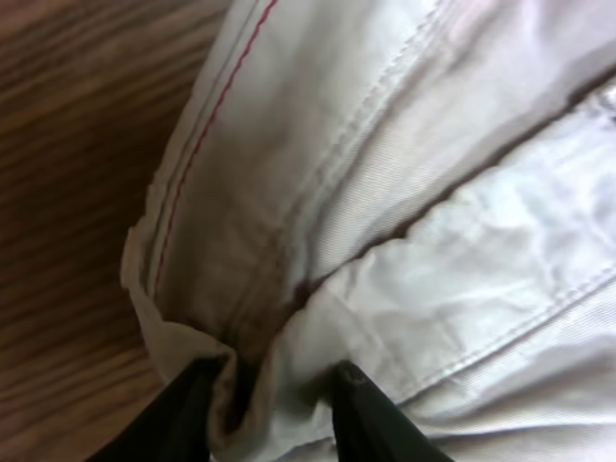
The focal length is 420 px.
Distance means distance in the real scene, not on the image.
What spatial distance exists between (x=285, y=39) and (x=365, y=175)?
3.3 cm

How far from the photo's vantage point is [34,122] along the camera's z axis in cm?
9.0

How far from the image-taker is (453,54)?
9.1 centimetres

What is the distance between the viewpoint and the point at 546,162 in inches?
3.79

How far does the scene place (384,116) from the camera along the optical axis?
0.091 metres

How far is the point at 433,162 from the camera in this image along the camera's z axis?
0.095 meters

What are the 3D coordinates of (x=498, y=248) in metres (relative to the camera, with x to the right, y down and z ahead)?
(0.044, 0.004, 0.100)

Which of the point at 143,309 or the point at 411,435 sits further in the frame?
the point at 143,309

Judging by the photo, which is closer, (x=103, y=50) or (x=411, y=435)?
(x=411, y=435)

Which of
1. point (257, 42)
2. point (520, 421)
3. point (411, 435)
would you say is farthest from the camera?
point (520, 421)

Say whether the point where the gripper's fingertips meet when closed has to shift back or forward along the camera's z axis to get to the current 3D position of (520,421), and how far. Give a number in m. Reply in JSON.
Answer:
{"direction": "forward", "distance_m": 0.018}

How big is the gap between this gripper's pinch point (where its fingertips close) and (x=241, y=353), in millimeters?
11

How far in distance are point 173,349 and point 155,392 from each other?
22mm

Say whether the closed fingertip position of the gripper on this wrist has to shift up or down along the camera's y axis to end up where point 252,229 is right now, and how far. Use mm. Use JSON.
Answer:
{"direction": "up", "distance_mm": 34}

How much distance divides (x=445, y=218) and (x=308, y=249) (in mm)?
32

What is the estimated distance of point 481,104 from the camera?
0.093m

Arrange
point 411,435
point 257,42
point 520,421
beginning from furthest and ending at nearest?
point 520,421
point 257,42
point 411,435

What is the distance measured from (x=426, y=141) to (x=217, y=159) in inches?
1.82

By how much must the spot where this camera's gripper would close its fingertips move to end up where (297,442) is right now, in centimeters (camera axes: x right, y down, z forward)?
(0.5, 1.8, 0.7)

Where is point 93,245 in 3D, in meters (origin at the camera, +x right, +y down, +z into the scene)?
(-0.053, 0.004, 0.098)

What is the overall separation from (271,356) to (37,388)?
0.066 m

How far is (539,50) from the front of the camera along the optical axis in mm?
92

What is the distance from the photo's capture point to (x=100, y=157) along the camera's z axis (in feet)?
0.306

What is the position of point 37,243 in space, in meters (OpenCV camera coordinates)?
(-0.066, 0.003, 0.096)

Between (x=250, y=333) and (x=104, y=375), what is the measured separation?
1.70 inches

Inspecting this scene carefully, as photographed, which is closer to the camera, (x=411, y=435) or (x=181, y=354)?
(x=411, y=435)

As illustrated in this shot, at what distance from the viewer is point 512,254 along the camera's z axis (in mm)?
101
